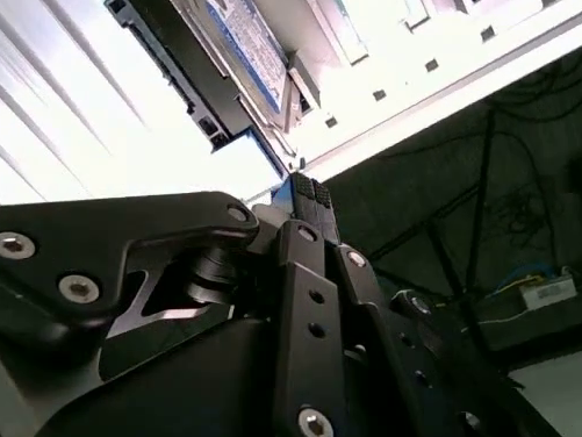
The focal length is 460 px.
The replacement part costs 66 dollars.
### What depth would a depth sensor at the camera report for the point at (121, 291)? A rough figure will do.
8cm

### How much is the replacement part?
66 dollars

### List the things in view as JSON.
["black robot gripper", "screws", "white panel with small square holes", "ribbed white surface", "black part with a blue and white label", "cables", "white box on the floor", "dark floor"]

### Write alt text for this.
Black robot gripper beside a white panel and labelled hardware, above a dark floor.

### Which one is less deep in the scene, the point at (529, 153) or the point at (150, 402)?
the point at (150, 402)

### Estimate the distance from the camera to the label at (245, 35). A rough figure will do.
23cm

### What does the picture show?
A black robot gripper with its fingertips together reaches toward a bright white surface holding electronic-looking parts, with a dark floor and cables off to the side.

